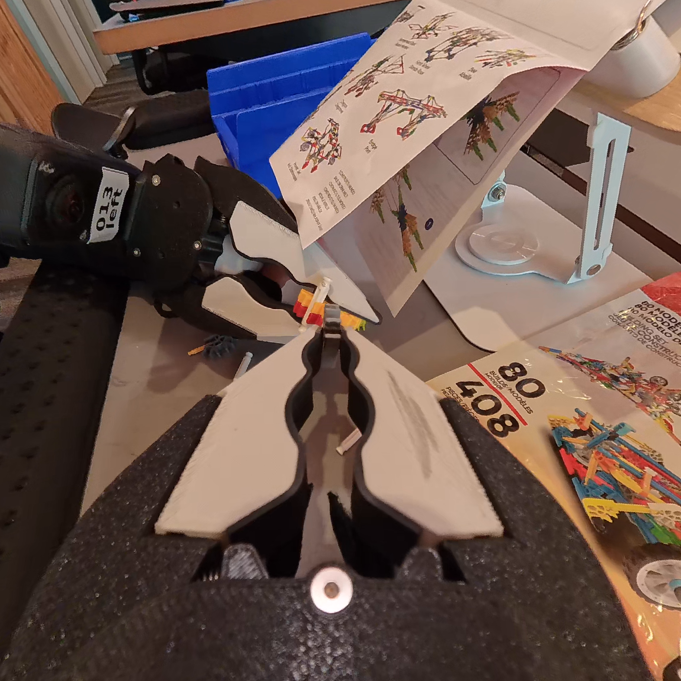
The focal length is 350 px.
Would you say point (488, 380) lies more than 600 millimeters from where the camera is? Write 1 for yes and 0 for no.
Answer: 0
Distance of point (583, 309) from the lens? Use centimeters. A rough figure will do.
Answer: 29 centimeters
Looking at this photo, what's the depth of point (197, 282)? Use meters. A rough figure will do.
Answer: 0.22 meters
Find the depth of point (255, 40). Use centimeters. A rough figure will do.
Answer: 74 centimeters
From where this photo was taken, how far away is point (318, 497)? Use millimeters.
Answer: 209 millimeters
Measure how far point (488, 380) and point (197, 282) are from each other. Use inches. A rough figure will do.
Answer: 8 inches
